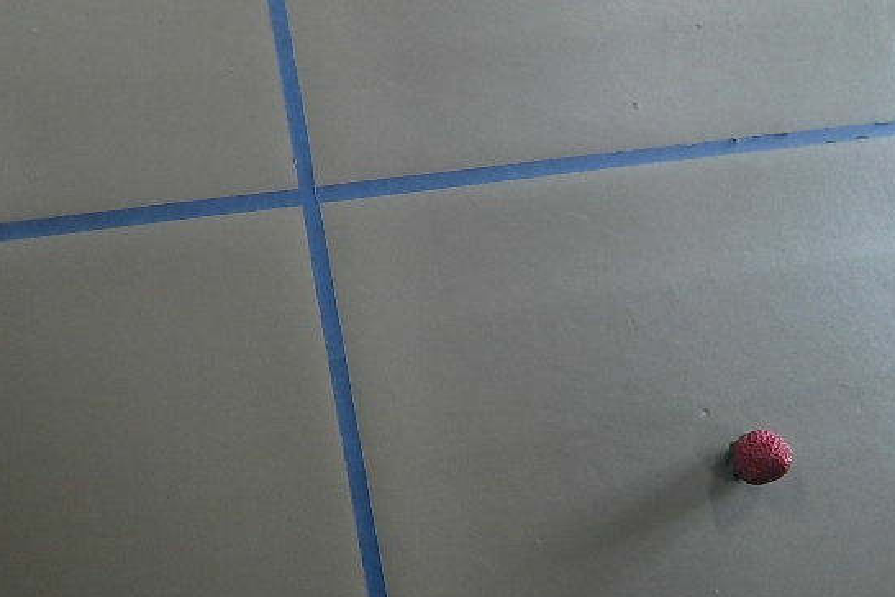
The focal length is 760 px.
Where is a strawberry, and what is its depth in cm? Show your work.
Position in the image: (761, 456)
Opposite edges: (732, 469), (787, 445)
Apparent size = √((787 - 732)² + (469 - 445)²) = 60 px
Physical size ≈ 3.2 cm
Depth = focal length · physical size / apparent size = 760 · 3.2 / 60 = 40.5 cm
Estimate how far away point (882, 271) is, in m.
0.47
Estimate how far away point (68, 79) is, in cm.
41.9
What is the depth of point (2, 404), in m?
0.39
